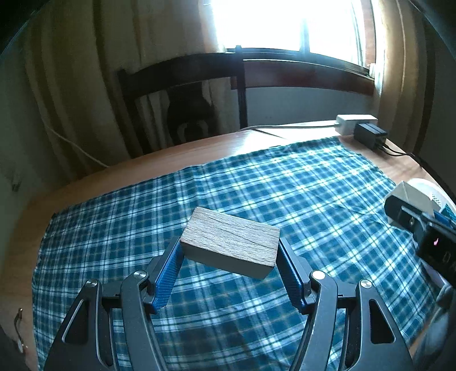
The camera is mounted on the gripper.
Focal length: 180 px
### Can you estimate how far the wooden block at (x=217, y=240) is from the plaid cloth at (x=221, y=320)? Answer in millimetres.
approx. 80 mm

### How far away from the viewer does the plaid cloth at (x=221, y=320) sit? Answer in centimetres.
approx. 12.0 cm

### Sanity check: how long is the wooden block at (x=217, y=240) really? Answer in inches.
approx. 2.3 in

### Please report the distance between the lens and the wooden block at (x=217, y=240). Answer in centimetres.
approx. 10.4 cm

